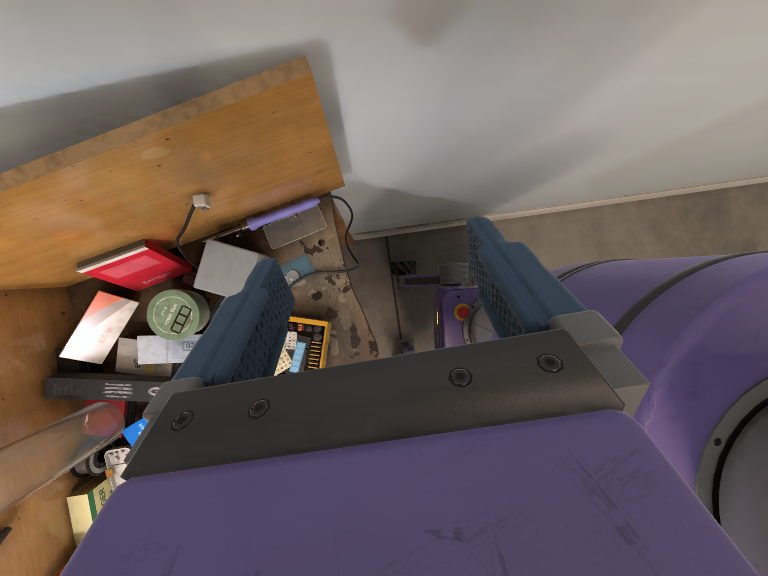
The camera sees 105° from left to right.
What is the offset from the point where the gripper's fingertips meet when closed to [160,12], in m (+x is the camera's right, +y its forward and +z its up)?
(-0.115, 0.006, 0.135)

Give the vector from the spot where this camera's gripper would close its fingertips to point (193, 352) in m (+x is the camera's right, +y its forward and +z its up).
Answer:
(-0.059, -0.054, -0.035)

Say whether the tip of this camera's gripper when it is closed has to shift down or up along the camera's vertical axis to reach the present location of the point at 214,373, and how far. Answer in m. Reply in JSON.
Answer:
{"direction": "down", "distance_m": 0.039}

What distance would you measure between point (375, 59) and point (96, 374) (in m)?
0.503

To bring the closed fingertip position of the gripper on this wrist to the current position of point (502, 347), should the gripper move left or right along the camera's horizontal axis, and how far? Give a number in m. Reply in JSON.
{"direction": "right", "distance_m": 0.031}

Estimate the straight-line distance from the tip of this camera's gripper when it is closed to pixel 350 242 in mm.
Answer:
965

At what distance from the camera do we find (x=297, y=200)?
41.9 centimetres

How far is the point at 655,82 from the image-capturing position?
12.21 inches

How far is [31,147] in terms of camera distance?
0.264m

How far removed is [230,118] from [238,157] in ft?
0.182

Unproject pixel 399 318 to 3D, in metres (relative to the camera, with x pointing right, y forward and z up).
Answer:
(0.064, 1.213, -0.125)

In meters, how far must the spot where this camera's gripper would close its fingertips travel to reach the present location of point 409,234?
1.070

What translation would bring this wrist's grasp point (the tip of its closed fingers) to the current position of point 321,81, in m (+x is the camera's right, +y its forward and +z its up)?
(-0.044, 0.080, 0.149)

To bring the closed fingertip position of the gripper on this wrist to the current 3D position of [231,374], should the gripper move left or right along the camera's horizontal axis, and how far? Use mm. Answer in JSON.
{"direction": "left", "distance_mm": 43}

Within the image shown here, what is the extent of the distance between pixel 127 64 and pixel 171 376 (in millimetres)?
373

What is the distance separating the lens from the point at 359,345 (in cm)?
44.5

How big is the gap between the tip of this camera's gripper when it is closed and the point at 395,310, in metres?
1.064

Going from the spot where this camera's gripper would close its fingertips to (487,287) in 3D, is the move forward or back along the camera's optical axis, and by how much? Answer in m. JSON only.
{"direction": "back", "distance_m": 0.027}

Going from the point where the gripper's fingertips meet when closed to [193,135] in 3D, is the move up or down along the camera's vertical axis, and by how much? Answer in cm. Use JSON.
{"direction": "up", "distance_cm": 9.3}

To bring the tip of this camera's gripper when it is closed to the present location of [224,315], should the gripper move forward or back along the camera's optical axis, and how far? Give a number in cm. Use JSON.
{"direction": "back", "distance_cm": 4.0}
